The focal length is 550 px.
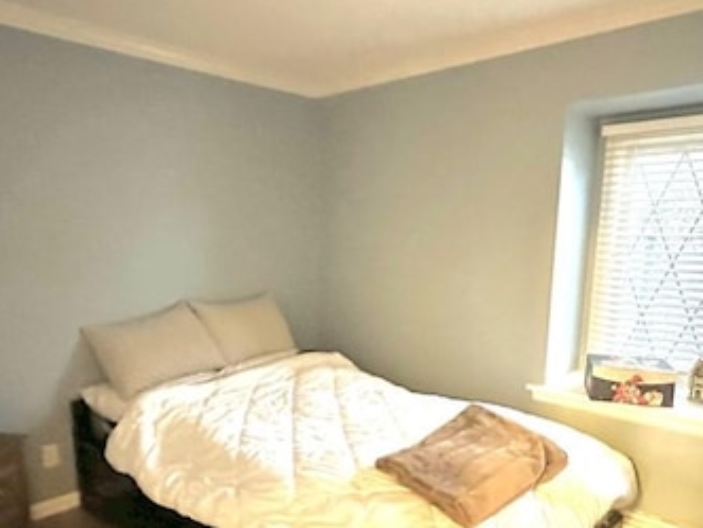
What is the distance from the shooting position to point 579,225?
2.71m

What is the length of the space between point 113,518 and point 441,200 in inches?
88.2

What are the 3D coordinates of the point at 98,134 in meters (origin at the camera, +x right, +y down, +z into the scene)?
(-1.17, -0.57, 2.67)

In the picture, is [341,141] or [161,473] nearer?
[161,473]

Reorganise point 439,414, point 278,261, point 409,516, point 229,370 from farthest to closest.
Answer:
point 278,261, point 229,370, point 439,414, point 409,516

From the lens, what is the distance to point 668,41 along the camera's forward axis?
2.24 m

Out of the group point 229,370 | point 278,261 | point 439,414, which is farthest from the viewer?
point 278,261

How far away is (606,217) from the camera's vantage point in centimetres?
272

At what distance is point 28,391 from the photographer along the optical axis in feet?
8.01

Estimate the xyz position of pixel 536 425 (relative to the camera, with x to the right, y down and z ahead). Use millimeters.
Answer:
(782, 689, 2204)

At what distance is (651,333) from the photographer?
8.55ft

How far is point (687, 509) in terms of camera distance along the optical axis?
2.16 meters

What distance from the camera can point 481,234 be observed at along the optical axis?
281cm

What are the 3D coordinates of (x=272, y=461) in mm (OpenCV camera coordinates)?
(-277, 702, 1839)

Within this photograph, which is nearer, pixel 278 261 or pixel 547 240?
pixel 547 240

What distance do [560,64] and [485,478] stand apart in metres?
1.83

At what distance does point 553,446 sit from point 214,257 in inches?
81.5

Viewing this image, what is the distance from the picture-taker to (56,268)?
100.0 inches

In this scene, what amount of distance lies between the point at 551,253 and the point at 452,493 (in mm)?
1400

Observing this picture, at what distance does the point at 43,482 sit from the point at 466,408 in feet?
6.56

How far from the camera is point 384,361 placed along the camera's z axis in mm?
3304

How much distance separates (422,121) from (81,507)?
103 inches

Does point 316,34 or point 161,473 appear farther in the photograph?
point 316,34
